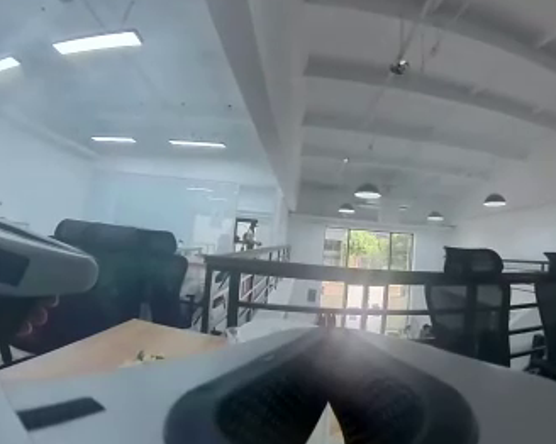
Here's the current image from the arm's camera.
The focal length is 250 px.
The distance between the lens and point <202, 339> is 0.9 m.
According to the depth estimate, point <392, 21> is 2.2 m from the camera.
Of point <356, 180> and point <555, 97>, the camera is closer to point <555, 97>.
